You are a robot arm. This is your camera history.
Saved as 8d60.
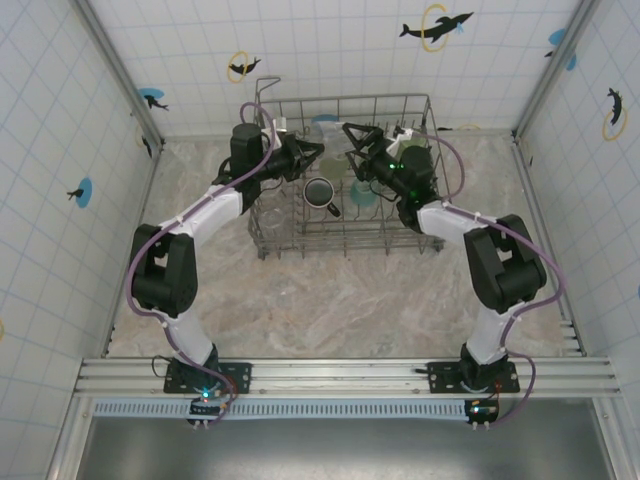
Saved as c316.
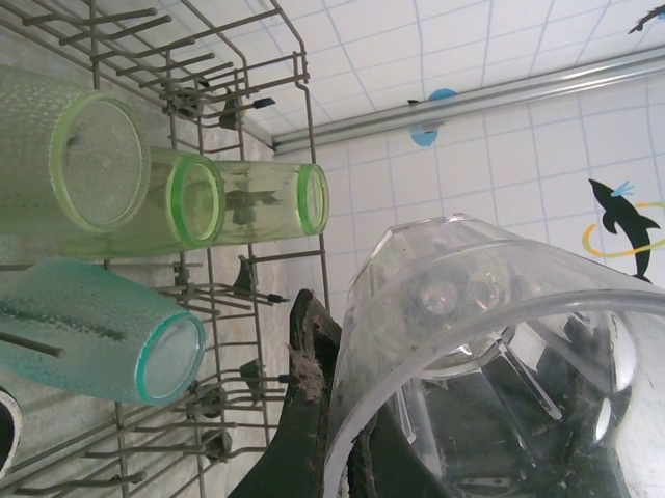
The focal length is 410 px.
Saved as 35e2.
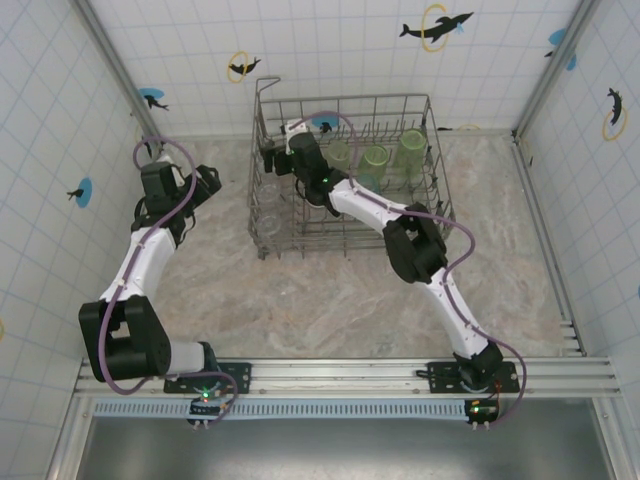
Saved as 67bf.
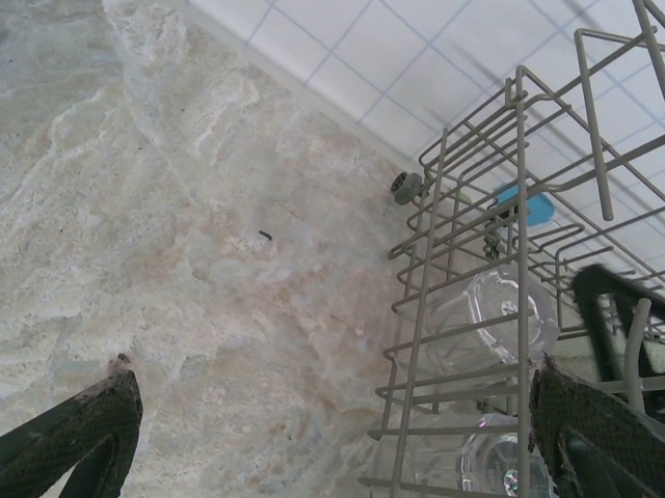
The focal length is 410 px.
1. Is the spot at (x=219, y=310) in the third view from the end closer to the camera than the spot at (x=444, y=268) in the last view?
No.
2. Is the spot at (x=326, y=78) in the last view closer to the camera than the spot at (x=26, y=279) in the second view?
No.
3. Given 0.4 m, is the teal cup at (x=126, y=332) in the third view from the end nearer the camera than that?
Yes.
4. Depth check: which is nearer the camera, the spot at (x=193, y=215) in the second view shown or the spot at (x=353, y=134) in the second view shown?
The spot at (x=193, y=215) in the second view shown.
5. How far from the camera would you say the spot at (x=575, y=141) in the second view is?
0.658 m.
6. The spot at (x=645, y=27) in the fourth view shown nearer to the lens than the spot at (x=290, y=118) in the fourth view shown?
Yes.
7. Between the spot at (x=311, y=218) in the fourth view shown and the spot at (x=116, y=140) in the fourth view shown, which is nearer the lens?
The spot at (x=116, y=140) in the fourth view shown.
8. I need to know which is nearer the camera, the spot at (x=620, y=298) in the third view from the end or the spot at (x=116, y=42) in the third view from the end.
The spot at (x=620, y=298) in the third view from the end.
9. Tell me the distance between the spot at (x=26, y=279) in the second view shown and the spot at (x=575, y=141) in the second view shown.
0.742 m.
